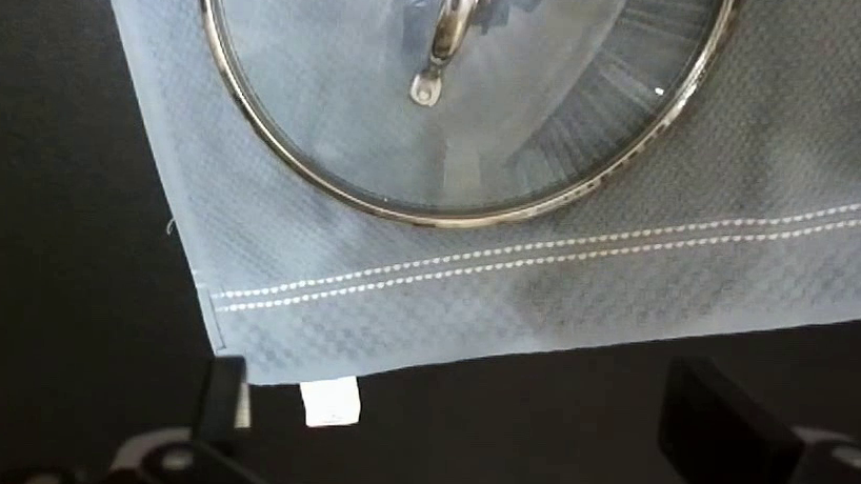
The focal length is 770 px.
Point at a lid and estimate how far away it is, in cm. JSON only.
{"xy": [458, 67], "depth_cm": 37.9}
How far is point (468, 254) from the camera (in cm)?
41.7
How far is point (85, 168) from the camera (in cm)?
42.5
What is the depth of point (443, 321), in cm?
43.7
